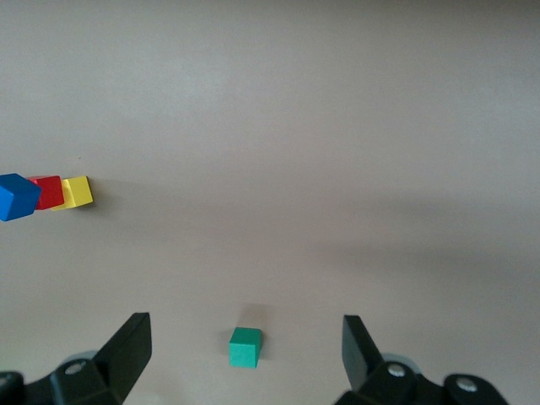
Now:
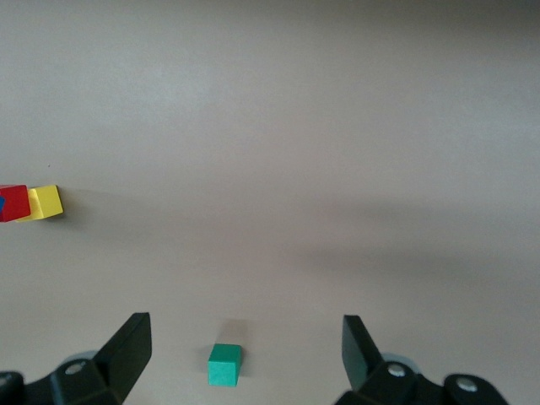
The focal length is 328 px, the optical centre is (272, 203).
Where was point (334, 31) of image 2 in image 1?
[349, 17]
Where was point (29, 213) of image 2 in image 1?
[62, 202]
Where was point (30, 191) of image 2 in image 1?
[63, 181]
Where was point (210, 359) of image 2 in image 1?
[231, 341]
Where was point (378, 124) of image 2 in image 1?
[395, 110]
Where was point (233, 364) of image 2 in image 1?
[253, 347]
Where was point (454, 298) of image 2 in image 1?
[475, 285]
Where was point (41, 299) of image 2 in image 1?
[75, 283]
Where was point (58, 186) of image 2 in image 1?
[88, 177]
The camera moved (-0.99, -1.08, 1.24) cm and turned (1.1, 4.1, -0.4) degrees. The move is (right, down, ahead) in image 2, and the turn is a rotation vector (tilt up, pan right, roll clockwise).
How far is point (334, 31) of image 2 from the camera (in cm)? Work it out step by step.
Same point in image 1: (349, 17)
Lens distortion: small
Without the rotation = (349, 17) rotated by (-1.1, -4.1, 0.4) degrees = (325, 28)
Parallax in x = 325 - 334 = -9 px, too small to triangulate
Depth ~ 48.7 cm
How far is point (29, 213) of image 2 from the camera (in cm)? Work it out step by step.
Same point in image 1: (62, 202)
Lens distortion: small
Without the rotation = (62, 202) rotated by (-1.1, -4.1, 0.4) degrees = (27, 207)
Parallax in y = 207 - 213 = -6 px, too small to triangulate
Depth ~ 51.4 cm
